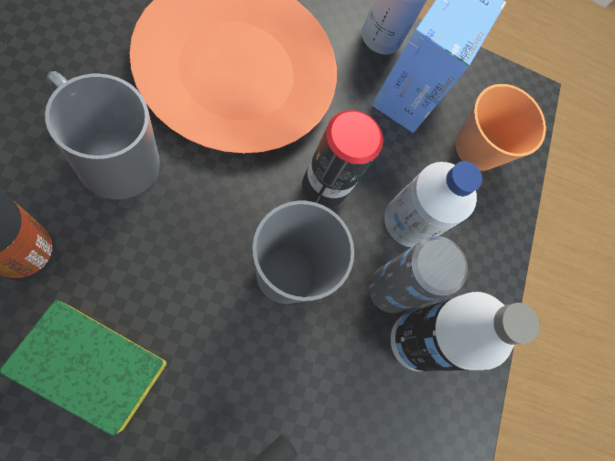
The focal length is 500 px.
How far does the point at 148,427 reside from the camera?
472 mm

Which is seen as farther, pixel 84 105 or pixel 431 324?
pixel 84 105

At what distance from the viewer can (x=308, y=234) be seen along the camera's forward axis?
1.617 ft

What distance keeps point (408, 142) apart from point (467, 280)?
0.182 meters

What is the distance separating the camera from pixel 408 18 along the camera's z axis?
1.875ft

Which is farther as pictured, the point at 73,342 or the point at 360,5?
the point at 360,5

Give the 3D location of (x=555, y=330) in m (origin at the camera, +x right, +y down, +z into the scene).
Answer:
(0.773, 0.312, 1.498)

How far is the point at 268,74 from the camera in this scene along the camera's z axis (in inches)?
23.29

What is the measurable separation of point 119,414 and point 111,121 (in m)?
0.284

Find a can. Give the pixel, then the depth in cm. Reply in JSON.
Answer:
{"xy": [341, 157], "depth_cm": 43.7}

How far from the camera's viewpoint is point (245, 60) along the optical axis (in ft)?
1.939

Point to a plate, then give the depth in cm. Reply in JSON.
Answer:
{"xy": [233, 70], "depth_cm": 58.4}

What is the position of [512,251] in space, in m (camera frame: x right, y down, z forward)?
(0.251, 0.026, 0.591)

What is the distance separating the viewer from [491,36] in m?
1.774

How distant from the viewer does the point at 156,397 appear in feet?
1.575

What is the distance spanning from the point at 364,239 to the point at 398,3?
0.873 feet

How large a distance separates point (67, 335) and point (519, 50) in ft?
5.975

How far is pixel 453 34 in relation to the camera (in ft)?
1.577

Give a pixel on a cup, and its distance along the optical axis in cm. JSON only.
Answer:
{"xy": [302, 252], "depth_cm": 53.5}

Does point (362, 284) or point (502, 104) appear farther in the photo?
point (502, 104)
